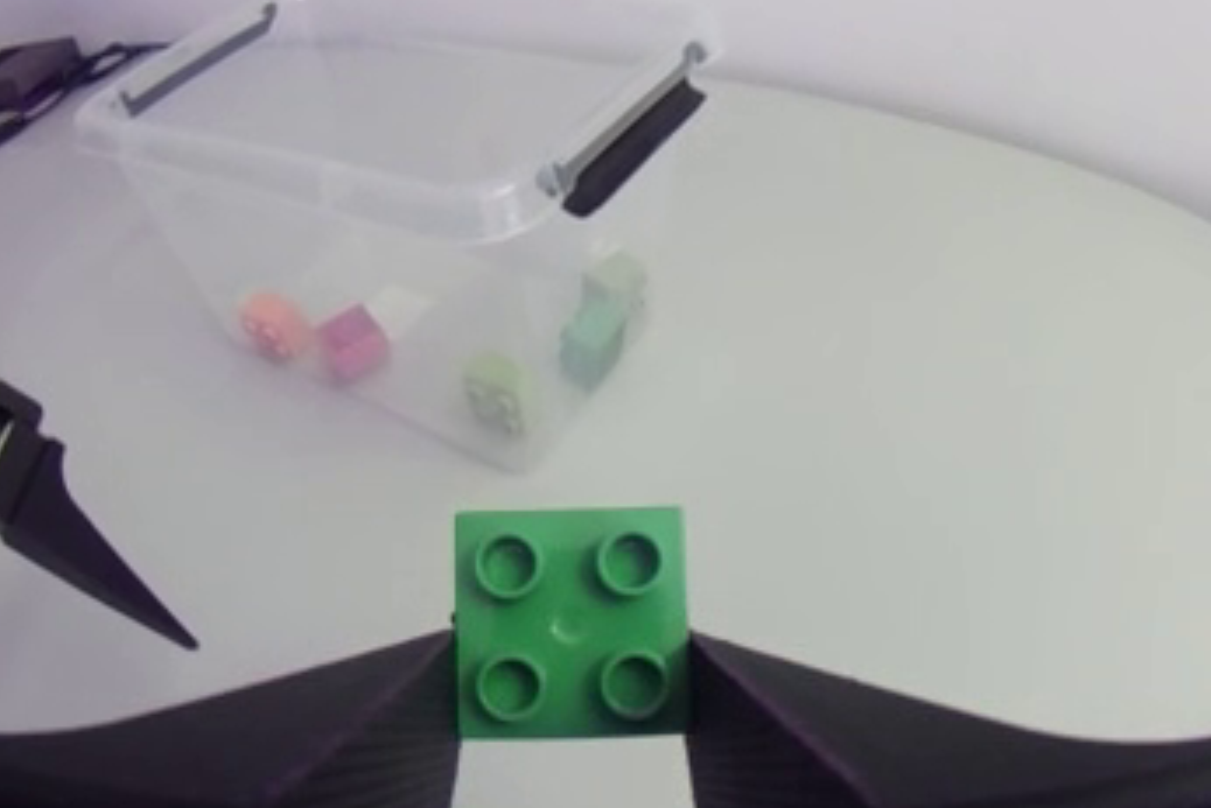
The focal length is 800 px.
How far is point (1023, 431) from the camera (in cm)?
38.2
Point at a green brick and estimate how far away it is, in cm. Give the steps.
Position in the image: (568, 620)
Endpoints: (453, 622), (687, 622)
Size in pixels = 687 - 453 = 234 px
Actual size ≈ 3.3 cm
Distance = focal length * actual size / size in pixels = 800 * 3.3 / 234 = 11.3 cm
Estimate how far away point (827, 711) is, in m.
0.069
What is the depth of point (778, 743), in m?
0.068
